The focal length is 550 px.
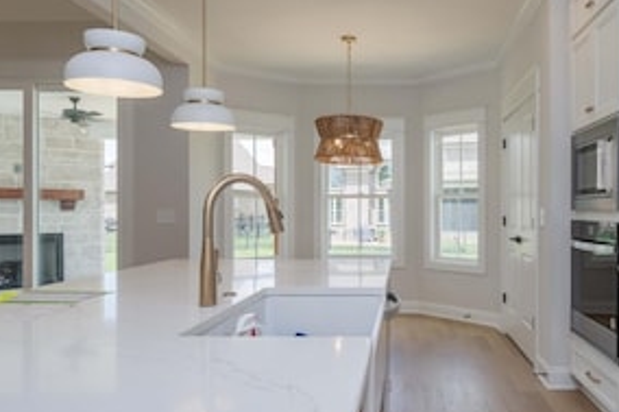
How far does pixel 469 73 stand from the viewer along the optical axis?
5.50 metres

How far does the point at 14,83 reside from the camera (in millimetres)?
4958

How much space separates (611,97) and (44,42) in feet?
14.4

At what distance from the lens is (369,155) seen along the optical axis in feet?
13.3

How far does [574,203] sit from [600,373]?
101 centimetres

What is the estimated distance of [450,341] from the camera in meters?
4.75

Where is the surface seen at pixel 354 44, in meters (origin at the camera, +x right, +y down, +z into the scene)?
(0.45, -1.45, 4.96)

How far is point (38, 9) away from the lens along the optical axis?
453 centimetres

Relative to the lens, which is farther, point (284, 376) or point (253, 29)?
point (253, 29)

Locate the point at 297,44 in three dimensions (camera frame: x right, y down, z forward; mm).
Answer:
(-58, -1458, 5071)

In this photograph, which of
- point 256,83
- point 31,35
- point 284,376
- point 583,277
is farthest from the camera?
point 256,83

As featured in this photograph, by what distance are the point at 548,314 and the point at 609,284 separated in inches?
34.7

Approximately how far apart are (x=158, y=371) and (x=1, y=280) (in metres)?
4.68

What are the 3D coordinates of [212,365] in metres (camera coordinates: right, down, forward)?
(-0.16, 0.28, 1.01)

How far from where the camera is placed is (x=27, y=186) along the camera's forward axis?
495 centimetres

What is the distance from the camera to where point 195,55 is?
528 centimetres

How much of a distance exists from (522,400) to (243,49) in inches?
153

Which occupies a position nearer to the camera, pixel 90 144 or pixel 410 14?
pixel 410 14

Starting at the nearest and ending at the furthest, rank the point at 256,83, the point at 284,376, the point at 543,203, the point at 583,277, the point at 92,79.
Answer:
the point at 284,376, the point at 92,79, the point at 583,277, the point at 543,203, the point at 256,83

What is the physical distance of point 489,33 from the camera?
452 centimetres

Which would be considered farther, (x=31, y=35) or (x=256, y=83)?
(x=256, y=83)

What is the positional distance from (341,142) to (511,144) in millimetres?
1679

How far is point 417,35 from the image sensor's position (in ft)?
15.2
